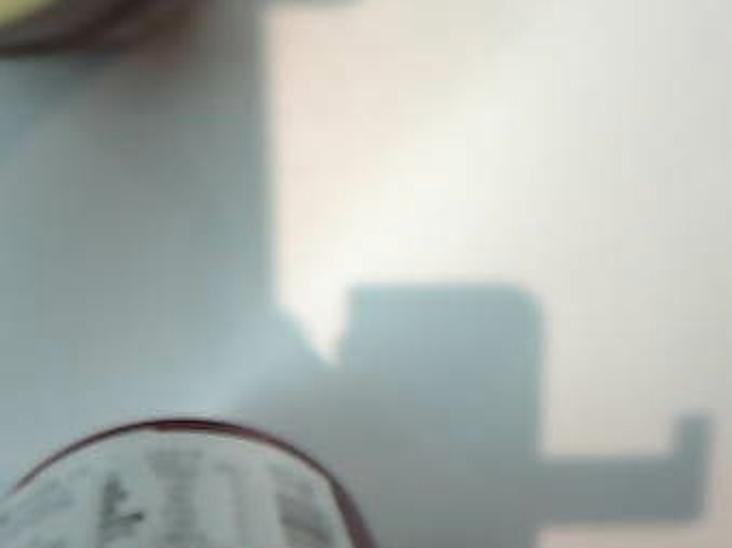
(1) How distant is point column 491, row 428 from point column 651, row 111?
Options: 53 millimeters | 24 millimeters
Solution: 53 millimeters
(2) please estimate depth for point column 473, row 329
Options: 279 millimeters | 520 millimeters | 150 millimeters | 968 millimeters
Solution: 150 millimeters
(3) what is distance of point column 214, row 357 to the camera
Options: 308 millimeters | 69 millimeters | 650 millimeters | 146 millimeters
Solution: 146 millimeters
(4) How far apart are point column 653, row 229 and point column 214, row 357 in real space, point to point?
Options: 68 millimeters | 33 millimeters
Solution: 68 millimeters
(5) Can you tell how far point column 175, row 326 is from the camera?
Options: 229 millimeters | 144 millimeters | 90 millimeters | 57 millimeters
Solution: 144 millimeters
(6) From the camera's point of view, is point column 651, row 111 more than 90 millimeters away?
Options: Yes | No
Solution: Yes
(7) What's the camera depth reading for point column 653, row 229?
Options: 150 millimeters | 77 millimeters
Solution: 150 millimeters
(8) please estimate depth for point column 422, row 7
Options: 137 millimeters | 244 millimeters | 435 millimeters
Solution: 137 millimeters
